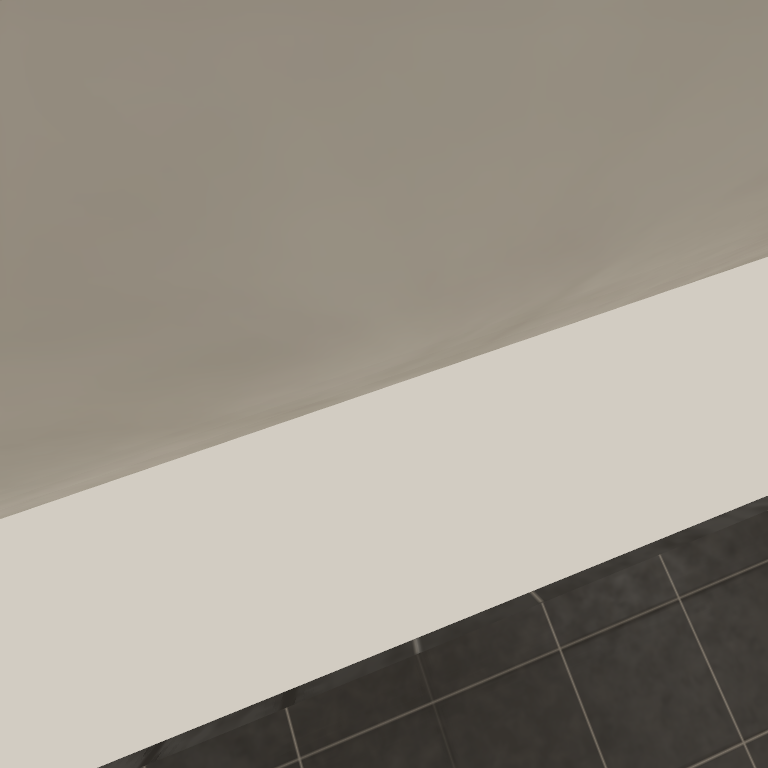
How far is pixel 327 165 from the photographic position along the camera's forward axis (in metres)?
0.113

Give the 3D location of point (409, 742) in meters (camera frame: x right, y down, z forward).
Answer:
(0.054, 0.756, 0.649)

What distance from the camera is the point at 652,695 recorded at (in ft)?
2.207

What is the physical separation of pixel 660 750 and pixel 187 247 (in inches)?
47.12

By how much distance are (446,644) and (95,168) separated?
89.6 cm

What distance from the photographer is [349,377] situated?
49.6 cm

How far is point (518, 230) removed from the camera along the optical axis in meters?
0.211

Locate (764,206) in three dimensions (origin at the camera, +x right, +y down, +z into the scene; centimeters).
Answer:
(44.2, -20.6, 35.8)

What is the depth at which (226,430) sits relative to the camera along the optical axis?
0.583 m

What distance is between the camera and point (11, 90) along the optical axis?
2.68 inches

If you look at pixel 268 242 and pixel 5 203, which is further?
pixel 268 242

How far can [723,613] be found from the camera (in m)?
0.701

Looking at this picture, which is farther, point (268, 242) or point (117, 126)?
point (268, 242)

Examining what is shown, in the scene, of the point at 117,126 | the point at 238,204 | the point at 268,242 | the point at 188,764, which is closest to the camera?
the point at 117,126

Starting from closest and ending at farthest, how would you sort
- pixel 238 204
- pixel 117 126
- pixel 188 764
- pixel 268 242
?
pixel 117 126, pixel 238 204, pixel 268 242, pixel 188 764

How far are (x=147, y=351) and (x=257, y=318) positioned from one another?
0.236 feet

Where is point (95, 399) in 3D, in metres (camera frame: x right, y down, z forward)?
(-0.227, 0.012, 0.243)

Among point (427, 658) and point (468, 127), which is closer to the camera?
point (468, 127)

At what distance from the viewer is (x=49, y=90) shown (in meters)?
0.070

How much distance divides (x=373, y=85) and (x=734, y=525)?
1135mm

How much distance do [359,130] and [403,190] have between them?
0.038m

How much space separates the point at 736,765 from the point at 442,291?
1197mm

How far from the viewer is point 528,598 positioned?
2.381 ft
